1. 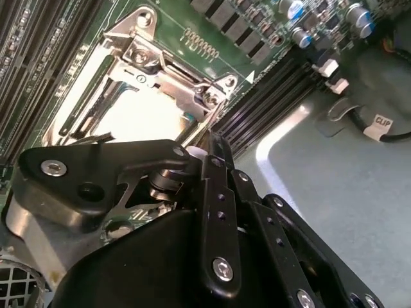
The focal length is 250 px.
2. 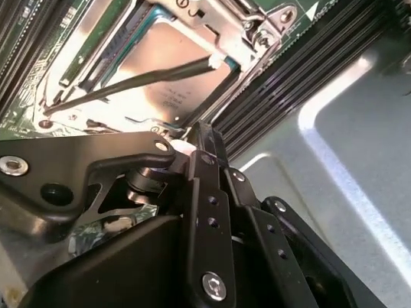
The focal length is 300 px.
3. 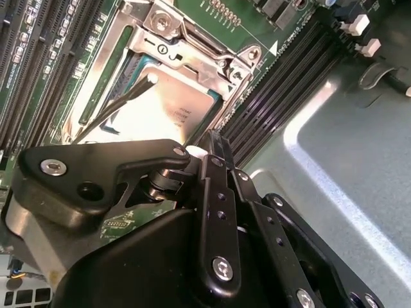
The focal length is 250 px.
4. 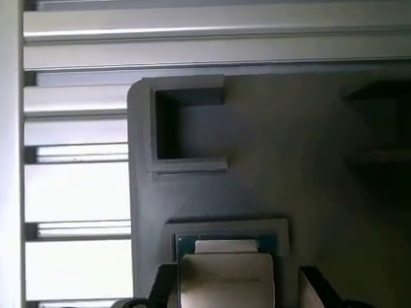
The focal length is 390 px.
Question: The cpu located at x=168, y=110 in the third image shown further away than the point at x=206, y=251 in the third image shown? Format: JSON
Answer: {"value": true}

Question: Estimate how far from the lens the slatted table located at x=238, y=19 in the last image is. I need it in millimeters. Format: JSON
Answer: {"value_mm": 201}

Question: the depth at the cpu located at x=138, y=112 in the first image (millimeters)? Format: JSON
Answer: {"value_mm": 128}

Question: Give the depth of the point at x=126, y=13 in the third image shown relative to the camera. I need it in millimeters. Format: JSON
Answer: {"value_mm": 98}

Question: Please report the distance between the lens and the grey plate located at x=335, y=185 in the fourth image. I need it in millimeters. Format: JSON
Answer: {"value_mm": 188}

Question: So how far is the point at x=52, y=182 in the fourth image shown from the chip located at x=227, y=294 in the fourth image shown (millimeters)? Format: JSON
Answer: {"value_mm": 104}

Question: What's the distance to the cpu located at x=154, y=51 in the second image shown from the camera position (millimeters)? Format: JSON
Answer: {"value_mm": 107}

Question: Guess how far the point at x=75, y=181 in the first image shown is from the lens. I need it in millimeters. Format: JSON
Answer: {"value_mm": 70}

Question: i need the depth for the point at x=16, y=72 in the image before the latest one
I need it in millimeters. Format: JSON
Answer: {"value_mm": 97}

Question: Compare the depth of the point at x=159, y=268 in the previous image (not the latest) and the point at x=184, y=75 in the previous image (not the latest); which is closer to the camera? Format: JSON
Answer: {"value": "point at x=159, y=268 in the previous image (not the latest)"}

